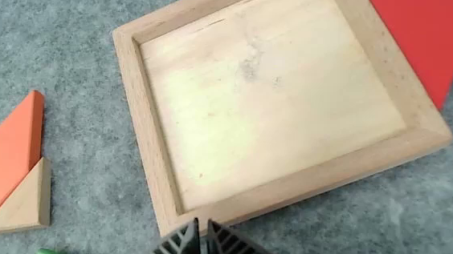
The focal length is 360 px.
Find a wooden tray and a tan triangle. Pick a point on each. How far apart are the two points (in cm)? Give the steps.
Wooden tray: pixel (274, 92), depth ≈ 16.2 cm
Tan triangle: pixel (26, 210), depth ≈ 16.8 cm
Gap in the image plane ≈ 12.6 cm
Depth gap = 16.8 - 16.2 = 0.6 cm
Straight-line distance = √(gap in the image plane² + depth gap²) = √(12.6² + 0.6²) = 12.6 cm
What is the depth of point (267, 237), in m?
0.145
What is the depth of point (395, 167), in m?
0.138
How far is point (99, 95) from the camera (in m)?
0.183
